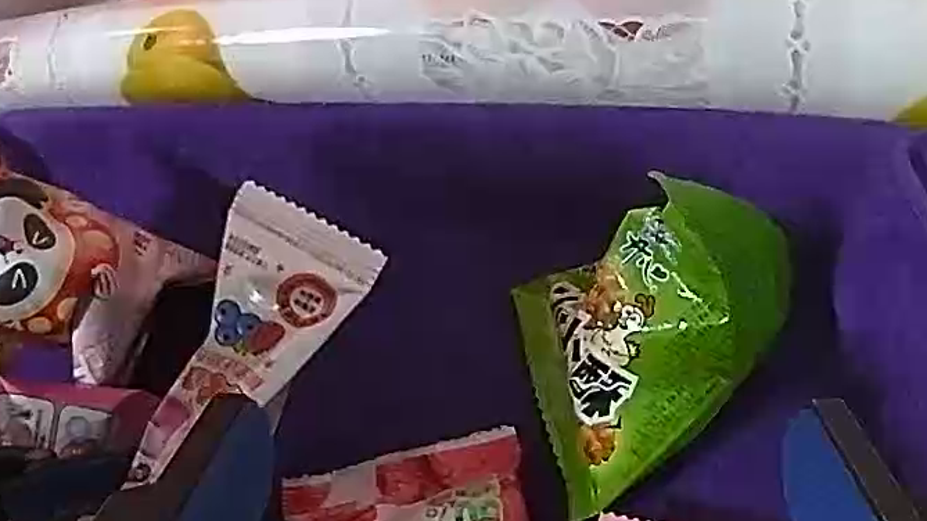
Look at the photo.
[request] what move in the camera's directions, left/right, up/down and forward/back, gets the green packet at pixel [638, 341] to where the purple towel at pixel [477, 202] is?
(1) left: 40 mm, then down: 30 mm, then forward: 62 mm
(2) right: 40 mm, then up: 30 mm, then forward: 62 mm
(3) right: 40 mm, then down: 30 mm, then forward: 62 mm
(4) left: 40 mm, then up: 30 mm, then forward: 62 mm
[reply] (4) left: 40 mm, then up: 30 mm, then forward: 62 mm
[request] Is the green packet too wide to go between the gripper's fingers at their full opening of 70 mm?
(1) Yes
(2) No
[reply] (2) No
